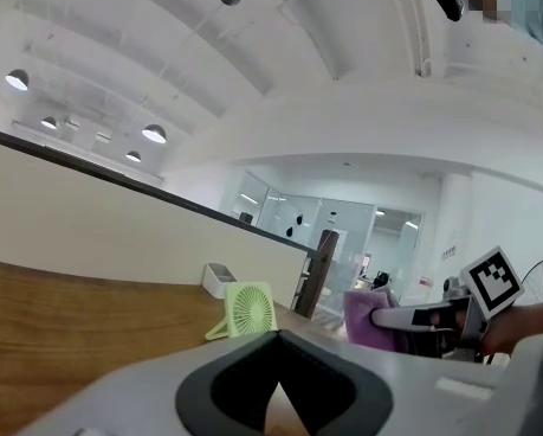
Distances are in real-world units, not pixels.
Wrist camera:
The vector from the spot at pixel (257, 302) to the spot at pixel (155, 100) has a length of 517 centimetres.
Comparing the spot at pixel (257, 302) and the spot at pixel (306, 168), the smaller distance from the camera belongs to the spot at pixel (257, 302).
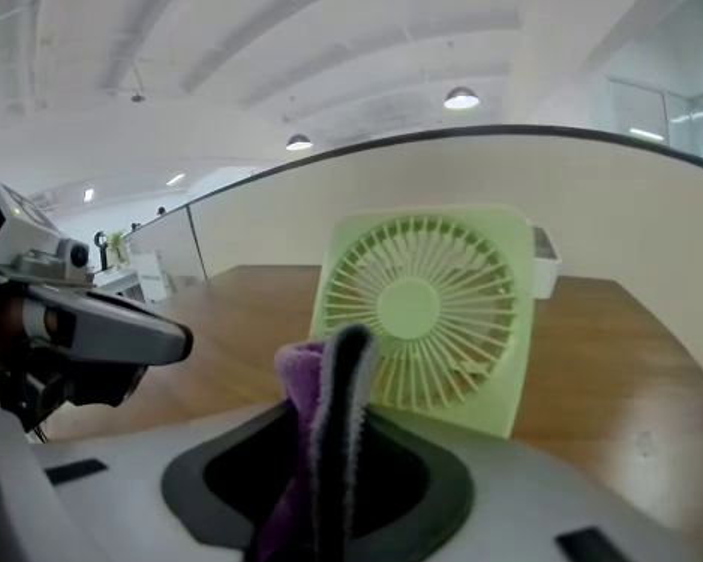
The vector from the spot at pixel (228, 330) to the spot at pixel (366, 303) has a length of 26 centimetres.
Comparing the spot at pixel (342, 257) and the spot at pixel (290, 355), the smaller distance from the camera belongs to the spot at pixel (290, 355).
